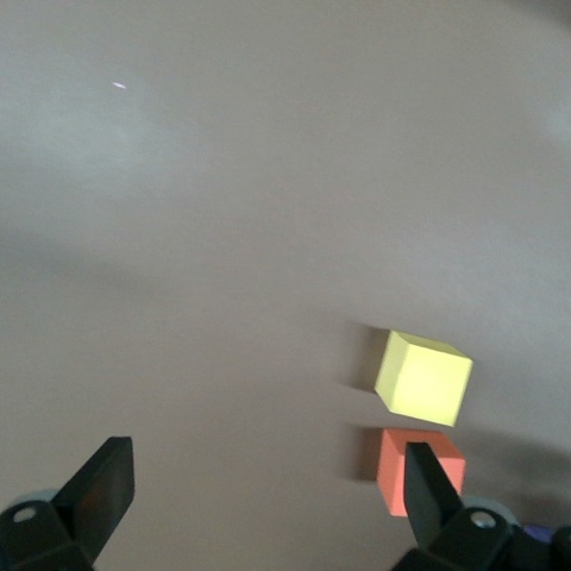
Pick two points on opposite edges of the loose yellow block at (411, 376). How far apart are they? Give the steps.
Physical span ≈ 8.5 cm
Edges: (378, 367), (464, 391)
Span in pixels = √((464 − 378)² + (391 − 367)²) = 89 px
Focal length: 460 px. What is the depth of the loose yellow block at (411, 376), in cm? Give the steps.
Distance from the camera = focal length × physical span ÷ span in pixels = 460 × 8.5 ÷ 89 = 43.9 cm
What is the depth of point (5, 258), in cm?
42.7
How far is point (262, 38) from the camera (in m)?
0.417
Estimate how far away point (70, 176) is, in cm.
42.1
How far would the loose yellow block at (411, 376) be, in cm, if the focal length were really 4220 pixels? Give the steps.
Distance from the camera = focal length × physical span ÷ span in pixels = 4220 × 8.5 ÷ 89 = 403.0 cm
